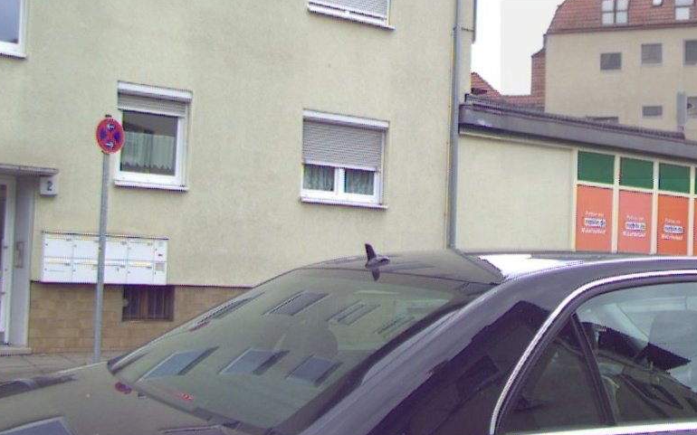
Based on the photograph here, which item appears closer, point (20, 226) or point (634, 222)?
point (20, 226)

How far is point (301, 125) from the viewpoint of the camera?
47.1 feet

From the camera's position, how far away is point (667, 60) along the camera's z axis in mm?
50323

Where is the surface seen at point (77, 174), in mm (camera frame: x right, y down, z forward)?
(-3713, -558, 12372)

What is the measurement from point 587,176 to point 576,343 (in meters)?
14.6

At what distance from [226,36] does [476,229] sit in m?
5.61

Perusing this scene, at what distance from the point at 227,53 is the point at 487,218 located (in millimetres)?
5662

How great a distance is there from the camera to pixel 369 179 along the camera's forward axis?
1503cm

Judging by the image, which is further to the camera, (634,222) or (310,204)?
(634,222)

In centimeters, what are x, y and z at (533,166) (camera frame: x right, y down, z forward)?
(351, -93, 1679)

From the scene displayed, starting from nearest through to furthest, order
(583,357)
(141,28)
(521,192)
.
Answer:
(583,357), (141,28), (521,192)

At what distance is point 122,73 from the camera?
12.7 m

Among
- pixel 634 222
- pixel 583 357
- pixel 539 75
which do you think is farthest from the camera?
pixel 539 75

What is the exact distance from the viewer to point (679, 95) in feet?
164

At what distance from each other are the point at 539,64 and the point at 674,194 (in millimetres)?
35663

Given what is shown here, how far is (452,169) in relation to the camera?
15.8 metres

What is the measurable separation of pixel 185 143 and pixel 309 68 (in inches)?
94.9

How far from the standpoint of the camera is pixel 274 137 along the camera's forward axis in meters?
13.9

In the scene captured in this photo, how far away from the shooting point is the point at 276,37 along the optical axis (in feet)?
45.7

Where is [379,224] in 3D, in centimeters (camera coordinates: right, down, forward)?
(53, 12, 1493)

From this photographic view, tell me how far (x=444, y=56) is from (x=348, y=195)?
3049 millimetres

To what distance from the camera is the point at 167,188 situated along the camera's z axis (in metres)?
13.0

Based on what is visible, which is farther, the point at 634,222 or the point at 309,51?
the point at 634,222
